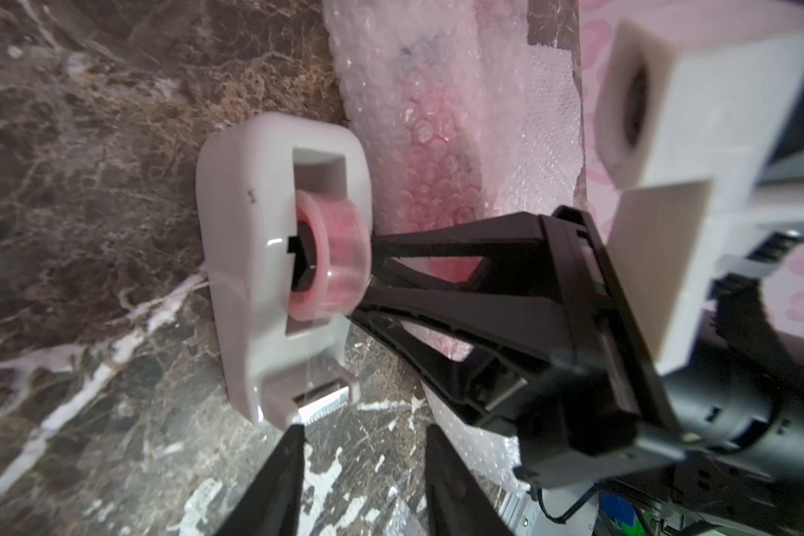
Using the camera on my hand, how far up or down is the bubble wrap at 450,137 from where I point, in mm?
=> 74 mm up
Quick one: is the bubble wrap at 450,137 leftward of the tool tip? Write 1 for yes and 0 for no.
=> 0
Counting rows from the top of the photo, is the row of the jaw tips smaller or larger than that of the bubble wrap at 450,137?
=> larger
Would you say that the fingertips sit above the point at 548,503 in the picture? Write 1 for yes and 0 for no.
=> 1
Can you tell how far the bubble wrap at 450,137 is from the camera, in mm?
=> 162 mm
